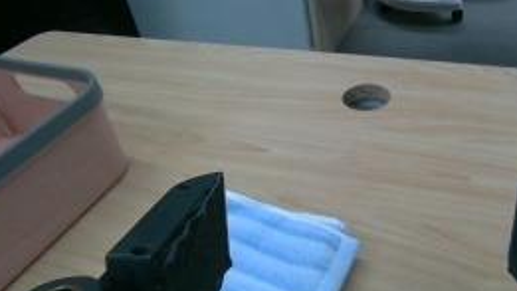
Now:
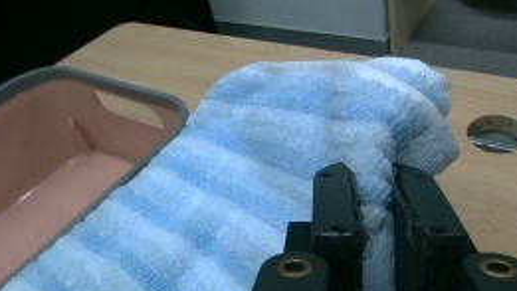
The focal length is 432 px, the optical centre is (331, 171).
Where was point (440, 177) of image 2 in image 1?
[317, 130]
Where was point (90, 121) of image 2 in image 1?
[11, 105]
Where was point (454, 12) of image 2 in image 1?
[374, 27]
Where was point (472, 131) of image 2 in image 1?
[349, 99]
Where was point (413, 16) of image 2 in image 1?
[336, 32]
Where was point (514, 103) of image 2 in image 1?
[381, 75]
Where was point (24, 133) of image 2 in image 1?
out of view
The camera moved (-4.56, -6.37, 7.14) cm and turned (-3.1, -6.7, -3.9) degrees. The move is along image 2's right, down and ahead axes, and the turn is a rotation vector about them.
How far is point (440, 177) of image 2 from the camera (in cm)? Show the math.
Match in image 1: (317, 130)
Lens distortion: small
With the camera's turn undone = (317, 130) rotated by (3.1, 6.7, 3.9) degrees = (371, 107)
Parallax in y = 107 - 177 = -70 px
Pixels from centre = 107 - 171 = -64 px
Depth = (focal length × move down - pixels from centre × move ahead) / parallax = (432 × (-6.37) - (-64) × 7.14) / (-70) = (-2751.84 - (-456.96)) / (-70) = -2294.88 / (-70) = 32.8 cm
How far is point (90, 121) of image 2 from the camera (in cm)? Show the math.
Match in image 1: (11, 105)
Lens distortion: small
With the camera's turn undone = (11, 105) rotated by (3.1, 6.7, 3.9) degrees = (86, 68)
Parallax in y = 68 - 121 = -53 px
Pixels from centre = 68 - 171 = -103 px
Depth = (focal length × move down - pixels from centre × move ahead) / parallax = (432 × (-6.37) - (-103) × 7.14) / (-53) = (-2751.84 - (-735.42)) / (-53) = -2016.42 / (-53) = 38.0 cm
